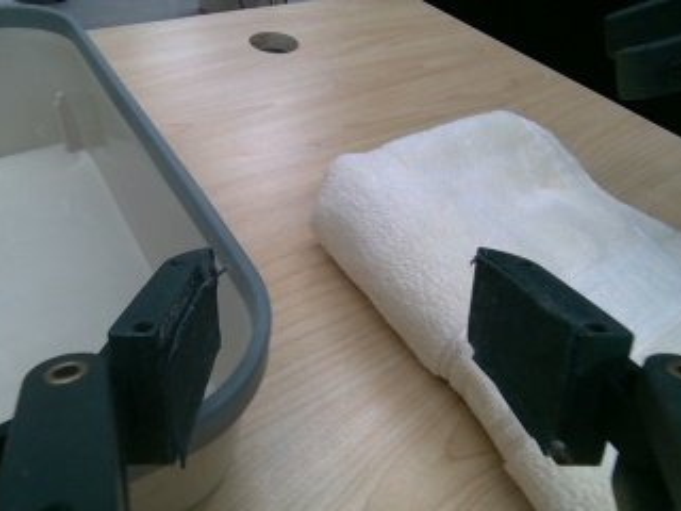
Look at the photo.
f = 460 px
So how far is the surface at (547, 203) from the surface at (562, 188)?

Between the surface at (547, 203) and the surface at (562, 188), the distance is 22 mm.

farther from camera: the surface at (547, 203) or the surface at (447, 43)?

Between the surface at (547, 203) and the surface at (447, 43), the greater distance from the camera belongs to the surface at (447, 43).

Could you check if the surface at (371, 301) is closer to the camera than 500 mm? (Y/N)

Y.

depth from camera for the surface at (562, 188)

The camera is separated from the surface at (562, 188) by 283 mm.

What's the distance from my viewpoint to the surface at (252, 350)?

Along the camera's viewing axis, the surface at (252, 350) is 119 mm out.

